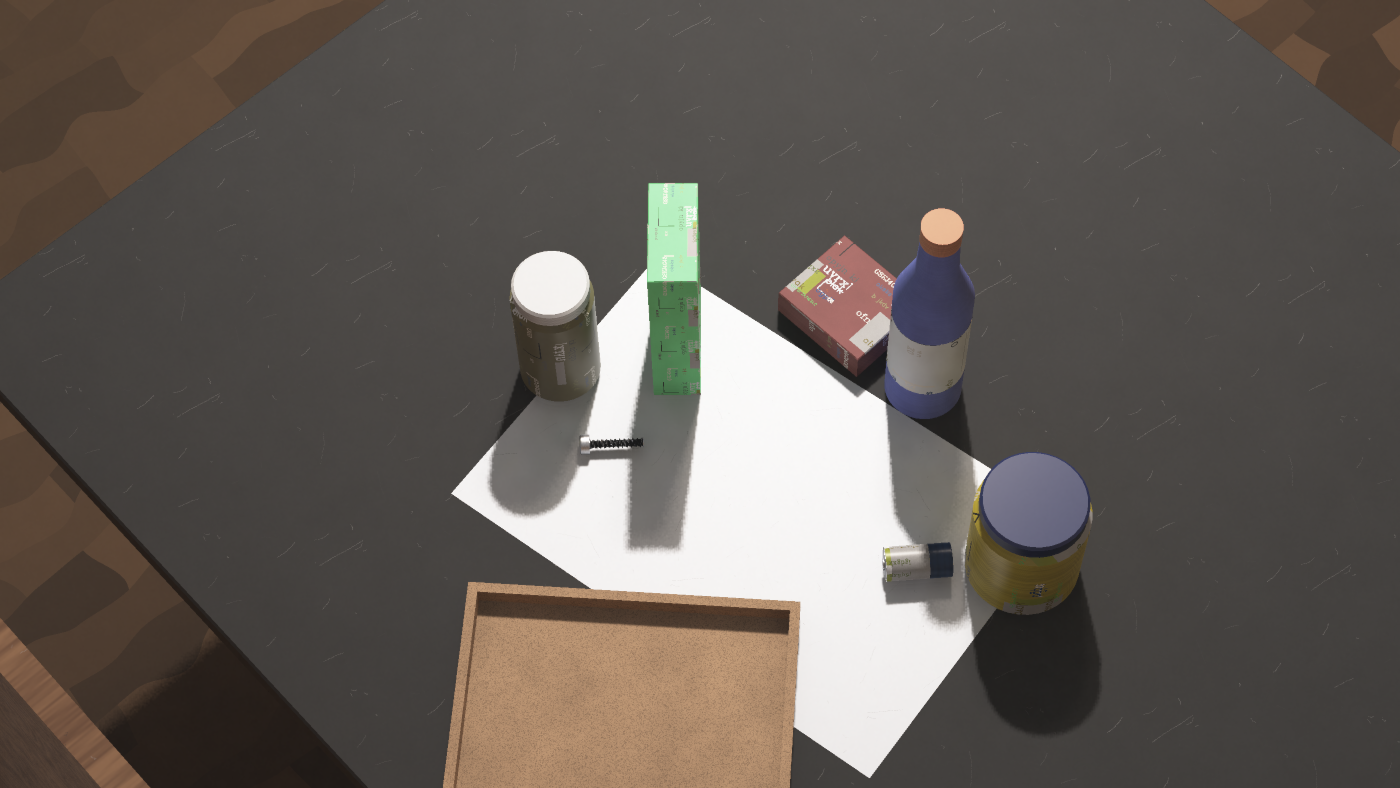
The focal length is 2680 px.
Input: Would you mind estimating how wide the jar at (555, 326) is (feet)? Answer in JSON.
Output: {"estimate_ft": 0.2}
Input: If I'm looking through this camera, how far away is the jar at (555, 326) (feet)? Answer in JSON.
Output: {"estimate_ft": 6.5}
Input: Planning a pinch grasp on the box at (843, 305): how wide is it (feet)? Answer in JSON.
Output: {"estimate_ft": 0.3}
